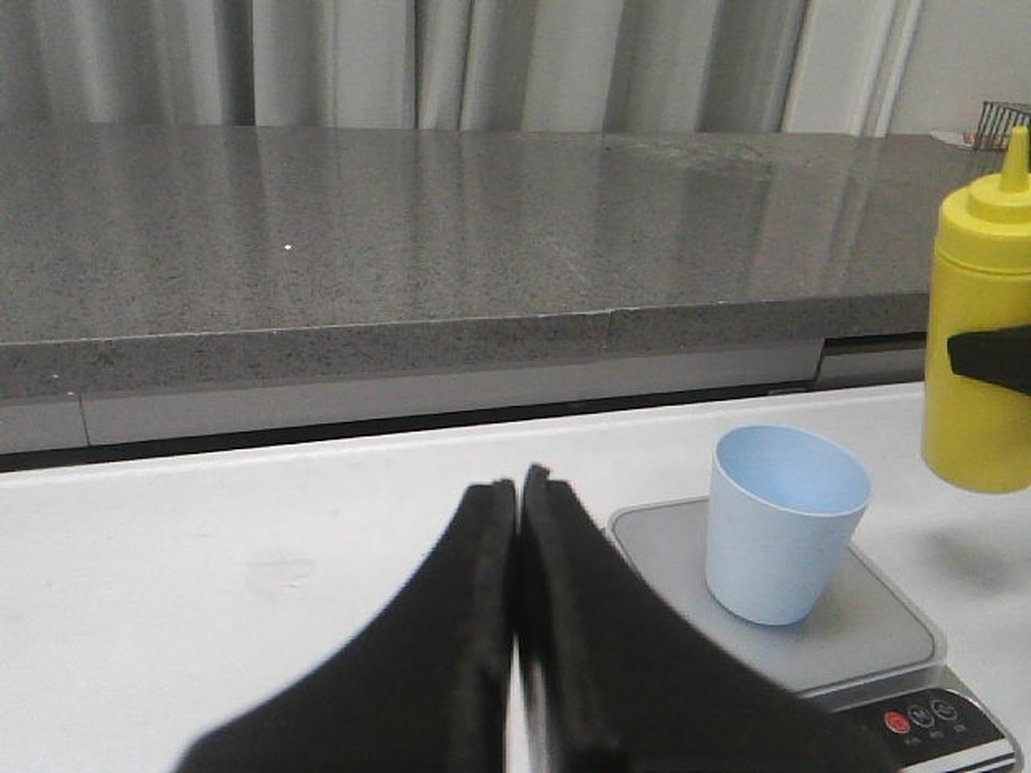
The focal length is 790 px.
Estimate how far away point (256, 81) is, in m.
1.026
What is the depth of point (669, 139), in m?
1.171
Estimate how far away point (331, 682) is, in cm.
6.8
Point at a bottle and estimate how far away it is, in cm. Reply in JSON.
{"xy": [975, 417], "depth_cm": 42.3}
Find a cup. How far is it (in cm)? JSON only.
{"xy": [770, 564], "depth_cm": 37.5}
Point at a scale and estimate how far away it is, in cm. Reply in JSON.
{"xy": [864, 656], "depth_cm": 39.2}
